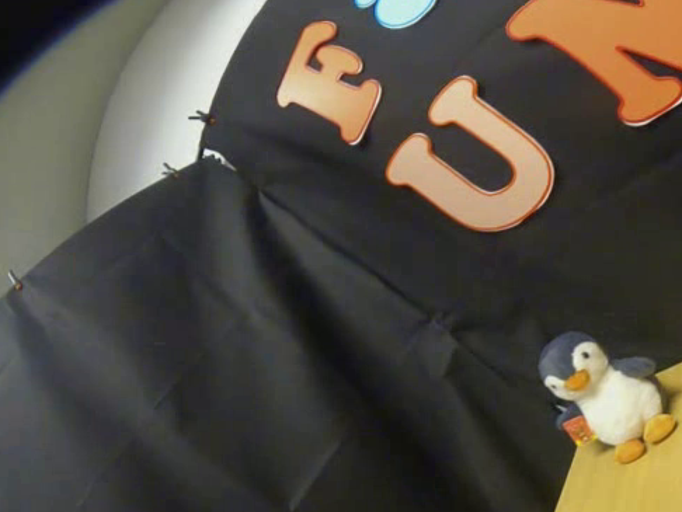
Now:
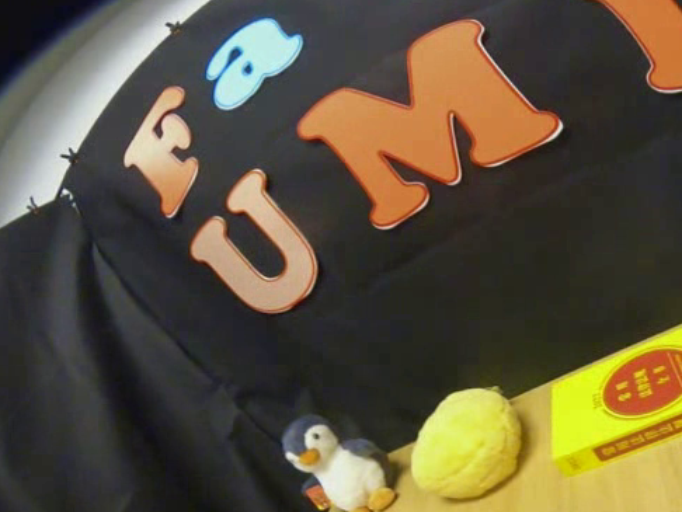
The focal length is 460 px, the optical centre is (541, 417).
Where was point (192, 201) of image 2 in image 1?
[381, 123]
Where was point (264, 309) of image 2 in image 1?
[486, 227]
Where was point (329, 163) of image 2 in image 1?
[555, 61]
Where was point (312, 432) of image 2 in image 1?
[580, 351]
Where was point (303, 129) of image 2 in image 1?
[514, 31]
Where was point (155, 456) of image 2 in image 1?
[359, 400]
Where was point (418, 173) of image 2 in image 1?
[669, 67]
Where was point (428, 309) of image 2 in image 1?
out of view
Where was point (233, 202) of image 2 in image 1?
[437, 114]
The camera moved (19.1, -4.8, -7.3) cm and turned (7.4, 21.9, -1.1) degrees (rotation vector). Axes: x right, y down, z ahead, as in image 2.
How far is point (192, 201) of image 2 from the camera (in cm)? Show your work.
Same point in image 1: (381, 123)
Lens distortion: too large to triangulate
Depth by eye ≈ 62.9 cm
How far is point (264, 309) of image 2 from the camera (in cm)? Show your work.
Same point in image 1: (486, 227)
Lens distortion: too large to triangulate
Depth by eye ≈ 80.3 cm
